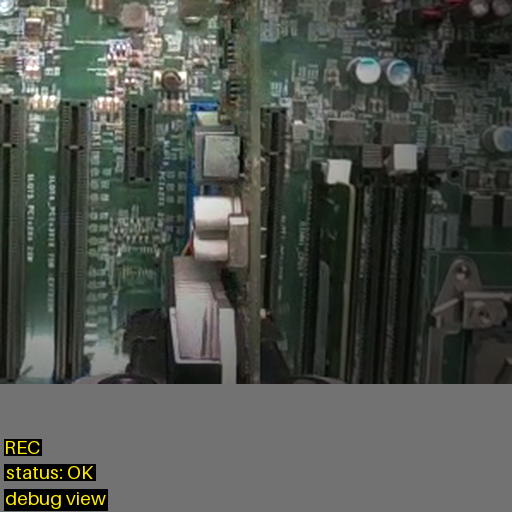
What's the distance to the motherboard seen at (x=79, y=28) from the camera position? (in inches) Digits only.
8.0
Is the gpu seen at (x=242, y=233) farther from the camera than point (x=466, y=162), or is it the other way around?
point (x=466, y=162)
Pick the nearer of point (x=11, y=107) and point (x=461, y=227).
point (x=11, y=107)
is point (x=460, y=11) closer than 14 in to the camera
yes
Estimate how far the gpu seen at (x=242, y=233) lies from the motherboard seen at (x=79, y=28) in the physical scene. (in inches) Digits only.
4.3
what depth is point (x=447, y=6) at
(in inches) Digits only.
7.8
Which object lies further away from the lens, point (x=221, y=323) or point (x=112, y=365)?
point (x=112, y=365)
